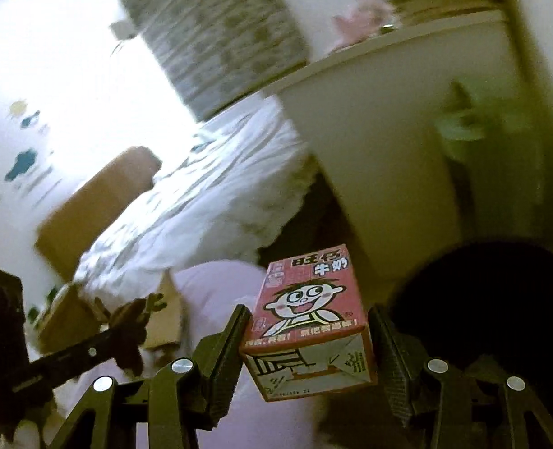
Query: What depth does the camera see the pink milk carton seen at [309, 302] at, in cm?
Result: ~11.2 cm
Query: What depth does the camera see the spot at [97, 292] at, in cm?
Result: ~141.9 cm
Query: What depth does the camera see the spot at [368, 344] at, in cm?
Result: ~9.0 cm
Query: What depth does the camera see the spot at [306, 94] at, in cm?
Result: ~61.3 cm
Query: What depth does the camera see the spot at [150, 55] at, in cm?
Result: ~200.0 cm
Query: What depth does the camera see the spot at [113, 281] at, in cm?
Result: ~121.4 cm
